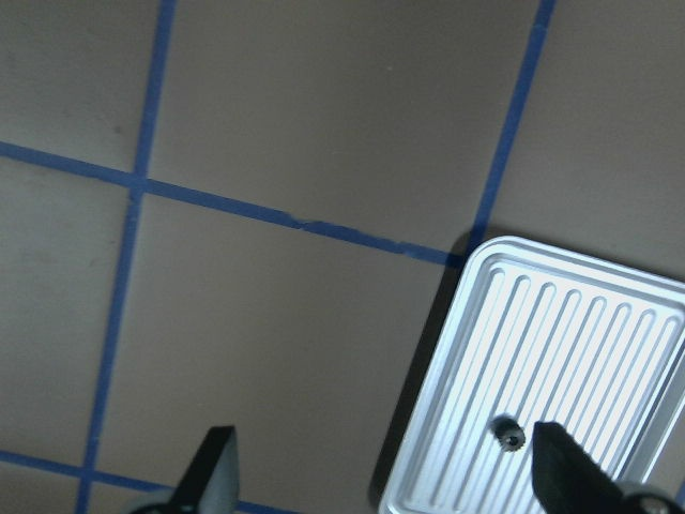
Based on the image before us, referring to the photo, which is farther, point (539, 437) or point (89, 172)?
point (89, 172)

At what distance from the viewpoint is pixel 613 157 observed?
34.5cm

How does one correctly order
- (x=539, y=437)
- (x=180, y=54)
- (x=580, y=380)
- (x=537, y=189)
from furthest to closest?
(x=580, y=380) > (x=537, y=189) > (x=180, y=54) > (x=539, y=437)

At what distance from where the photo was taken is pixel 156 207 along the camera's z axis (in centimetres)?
34.9

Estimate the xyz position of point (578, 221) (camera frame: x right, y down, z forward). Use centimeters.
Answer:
(16.7, -2.6, 35.6)

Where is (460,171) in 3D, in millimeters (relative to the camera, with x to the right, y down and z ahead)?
(81, -59, 346)

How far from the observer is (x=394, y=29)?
0.323 meters

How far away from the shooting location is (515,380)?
0.384 m

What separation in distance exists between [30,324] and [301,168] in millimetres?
234

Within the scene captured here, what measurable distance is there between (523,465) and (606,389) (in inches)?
3.51

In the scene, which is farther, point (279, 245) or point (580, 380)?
point (580, 380)

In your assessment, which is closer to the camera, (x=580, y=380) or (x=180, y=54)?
(x=180, y=54)

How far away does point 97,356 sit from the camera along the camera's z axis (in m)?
0.376

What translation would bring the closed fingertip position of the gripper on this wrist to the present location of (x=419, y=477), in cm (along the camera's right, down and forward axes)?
(4.8, 12.0, 24.2)

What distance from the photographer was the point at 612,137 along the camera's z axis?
0.342 m

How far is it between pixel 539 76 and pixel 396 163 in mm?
110

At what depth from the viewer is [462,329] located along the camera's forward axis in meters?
0.372

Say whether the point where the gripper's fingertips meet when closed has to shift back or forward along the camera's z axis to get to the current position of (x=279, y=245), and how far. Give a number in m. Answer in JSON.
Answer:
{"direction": "forward", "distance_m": 0.197}

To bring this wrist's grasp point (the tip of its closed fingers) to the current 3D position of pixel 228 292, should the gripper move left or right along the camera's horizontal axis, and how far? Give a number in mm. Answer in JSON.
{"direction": "left", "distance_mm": 97}

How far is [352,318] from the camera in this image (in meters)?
0.371

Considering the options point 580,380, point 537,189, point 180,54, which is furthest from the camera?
point 580,380

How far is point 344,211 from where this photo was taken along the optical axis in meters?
0.352

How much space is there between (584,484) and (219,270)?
0.953 ft

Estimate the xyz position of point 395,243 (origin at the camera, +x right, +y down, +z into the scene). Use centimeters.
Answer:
(3.6, -1.0, 35.8)

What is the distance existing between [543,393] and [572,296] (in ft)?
0.265

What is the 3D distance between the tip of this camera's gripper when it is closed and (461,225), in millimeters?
223

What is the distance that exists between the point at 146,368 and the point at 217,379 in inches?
2.15
